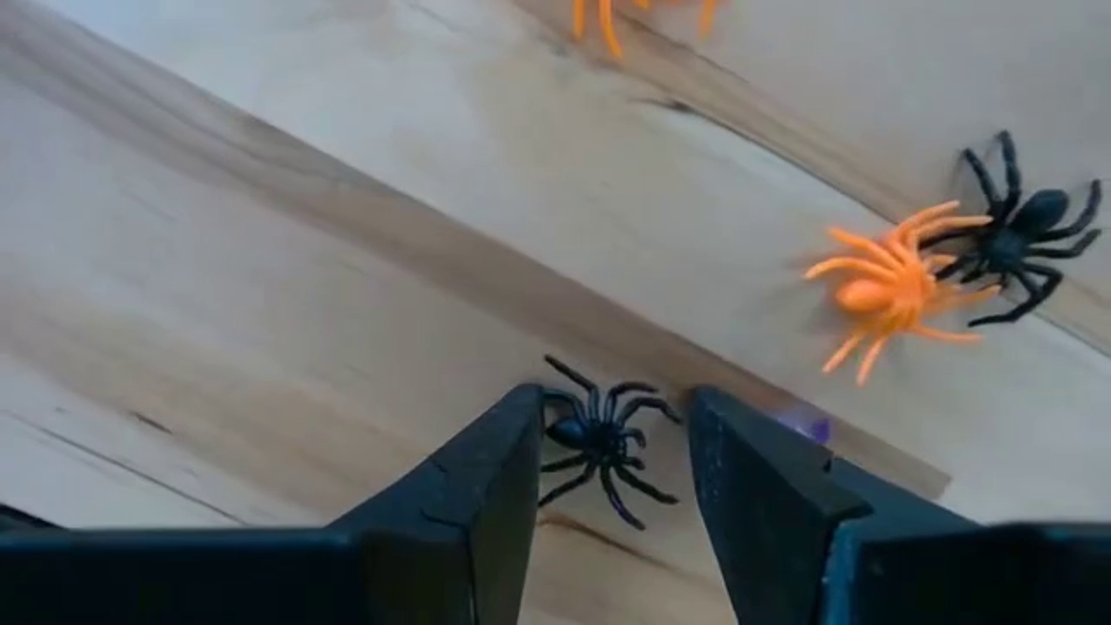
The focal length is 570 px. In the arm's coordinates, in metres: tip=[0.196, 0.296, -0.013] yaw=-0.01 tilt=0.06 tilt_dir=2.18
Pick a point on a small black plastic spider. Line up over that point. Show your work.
Small black plastic spider: at (587, 427)
Going straight down, the gripper lands at: (618, 404)
Offset right in the picture ≈ -0.006 m
Offset up in the picture ≈ -0.005 m
Picture right, in the arm's axes = (cos(yaw), sin(yaw)) = (cos(-0.01), sin(-0.01)) = (1.000, -0.010)
Picture up, in the arm's axes = (-sin(yaw), cos(yaw)) = (0.010, 1.000)
Move = offset right × picture right + offset up × picture up = -0.006 × (1.000, -0.010) + (-0.005) × (0.010, 1.000) = (-0.006, -0.005) m
Target = tip + move = (0.196, 0.296) + (-0.006, -0.005) = (0.190, 0.291) m
Length of the move = √((-0.006)² + (-0.005)²) = 0.008 m
Lined up to begin with (within 0.02 m)? 0.008 < 0.02, so yes
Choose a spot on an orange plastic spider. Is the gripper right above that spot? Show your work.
Orange plastic spider: at (889, 297)
Going straight down, the gripper lands at: (618, 404)
Offset right in the picture ≈ 0.050 m
Offset up in the picture ≈ 0.022 m
Picture right, in the arm's axes = (cos(yaw), sin(yaw)) = (cos(-0.01), sin(-0.01)) = (1.000, -0.010)
Picture up, in the arm's axes = (-sin(yaw), cos(yaw)) = (0.010, 1.000)
Move = offset right × picture right + offset up × picture up = 0.050 × (1.000, -0.010) + 0.022 × (0.010, 1.000) = (0.050, 0.021) m
Target = tip + move = (0.196, 0.296) + (0.050, 0.021) = (0.246, 0.317) m
Length of the move = √(0.050² + 0.021²) = 0.054 m
Lined up (within 0.02 m)? 0.054 ≥ 0.02, so no
